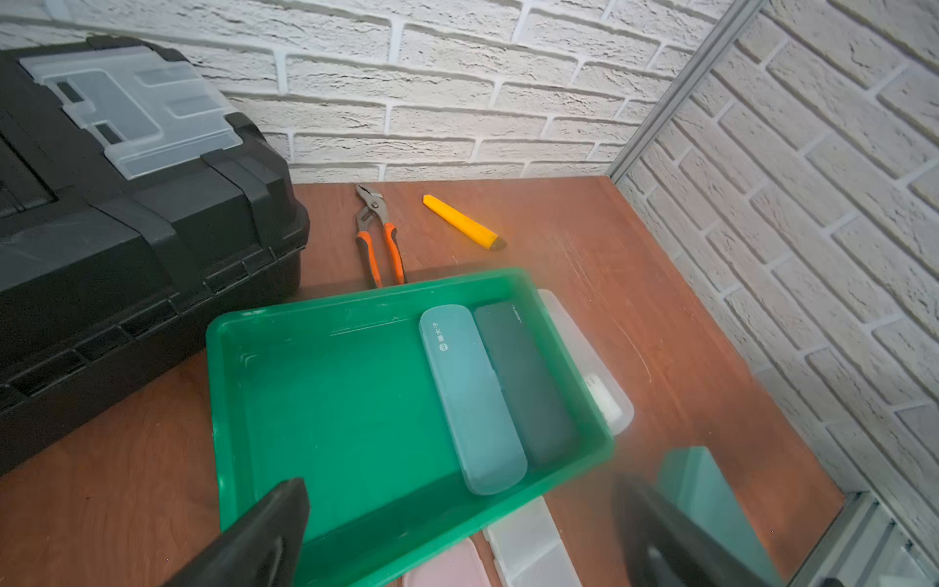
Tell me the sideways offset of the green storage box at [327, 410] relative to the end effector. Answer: 14.2 cm to the left
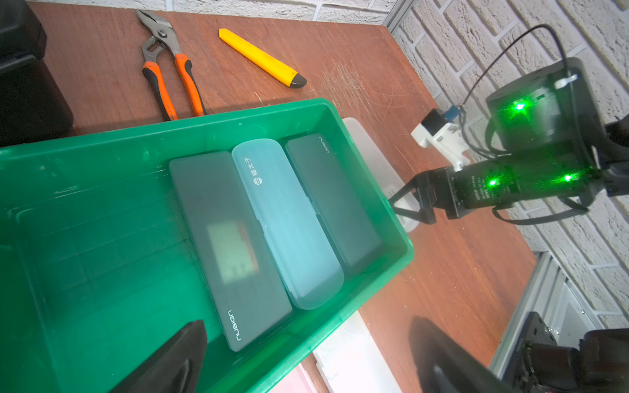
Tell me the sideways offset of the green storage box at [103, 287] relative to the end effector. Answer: 18.9 cm to the left
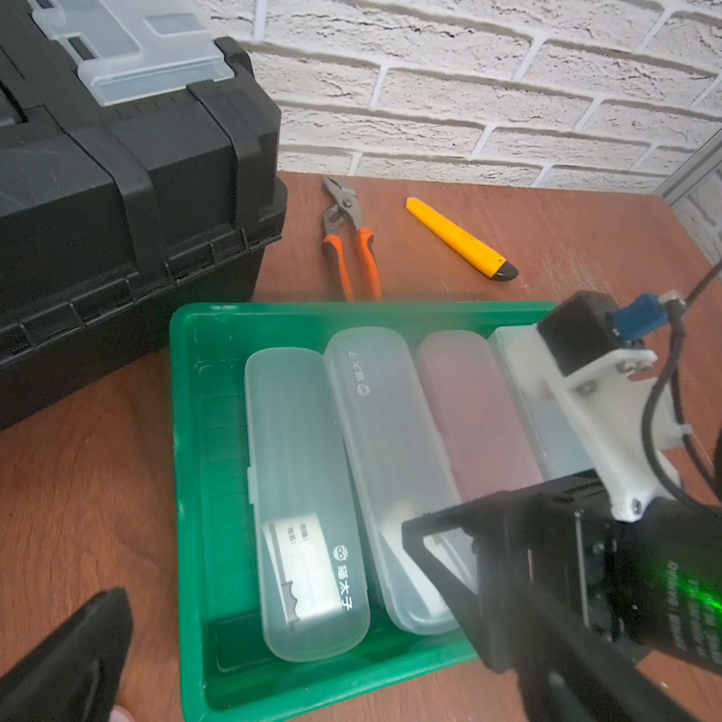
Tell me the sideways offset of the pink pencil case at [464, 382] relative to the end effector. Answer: 12.9 cm to the right
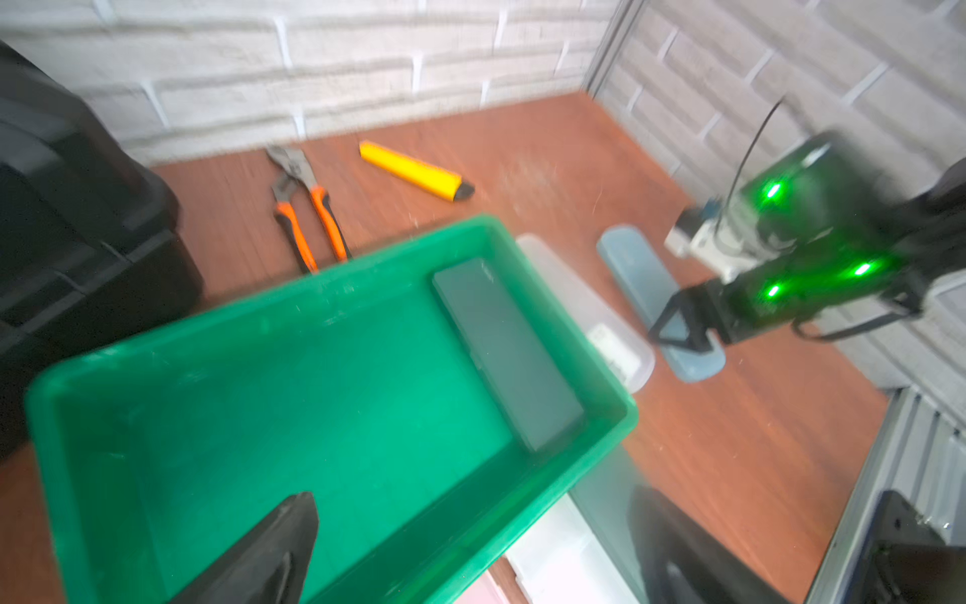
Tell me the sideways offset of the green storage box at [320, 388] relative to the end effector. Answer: 13.8 cm to the left
